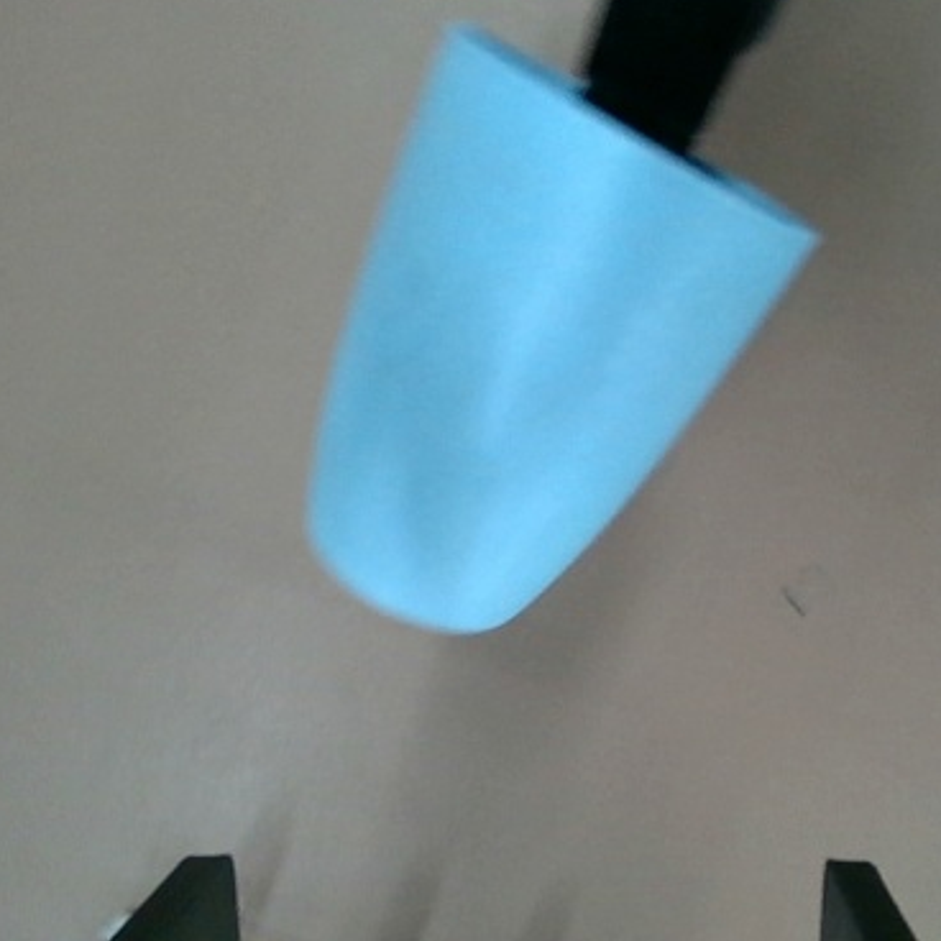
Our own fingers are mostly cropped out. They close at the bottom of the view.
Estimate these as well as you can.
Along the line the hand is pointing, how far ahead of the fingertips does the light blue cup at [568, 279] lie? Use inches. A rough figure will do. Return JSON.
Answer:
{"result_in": 1}
